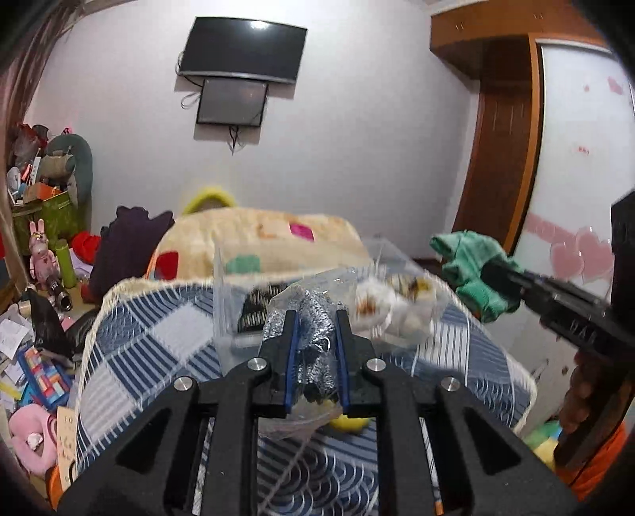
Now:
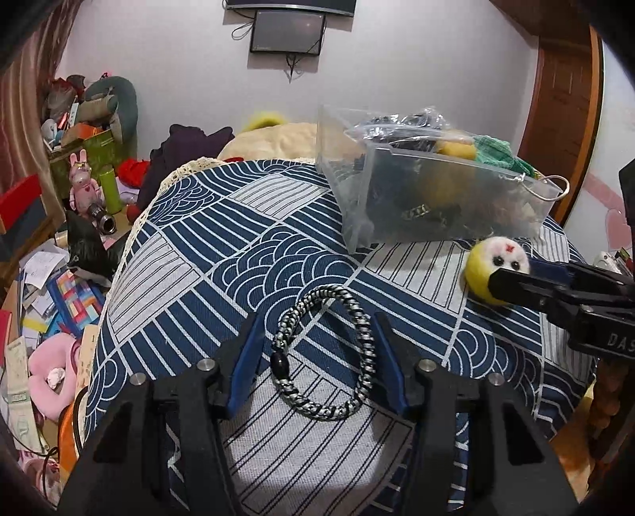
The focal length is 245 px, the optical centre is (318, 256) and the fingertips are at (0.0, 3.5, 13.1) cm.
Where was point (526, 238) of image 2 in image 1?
[414, 347]
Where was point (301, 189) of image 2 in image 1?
[205, 325]
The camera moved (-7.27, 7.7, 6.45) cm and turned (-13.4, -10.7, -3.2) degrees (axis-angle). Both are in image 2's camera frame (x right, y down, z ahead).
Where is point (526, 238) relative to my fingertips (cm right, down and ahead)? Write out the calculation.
In image 1: (414, 347)
Lens distortion: too large to triangulate
Estimated depth ~ 20.4 cm
Right of the camera ~ 24.0 cm
Down from the camera ~ -2.1 cm
Offset = (right, down, depth) - fingertips = (24.0, -2.1, 20.4) - (0.0, 3.5, 13.1) = (24.0, -5.6, 7.3) cm
If I closed now, would that point be between the fingertips? no
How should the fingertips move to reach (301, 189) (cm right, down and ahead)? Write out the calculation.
In image 1: (205, 325)
Lens distortion: too large to triangulate
Estimated depth ~ 23.5 cm
Right of the camera ~ -1.6 cm
Down from the camera ~ -6.6 cm
Offset = (right, down, depth) - fingertips = (-1.6, -6.6, 23.5) - (0.0, 3.5, 13.1) = (-1.6, -10.1, 10.4) cm
If I closed now, would that point be between the fingertips? no
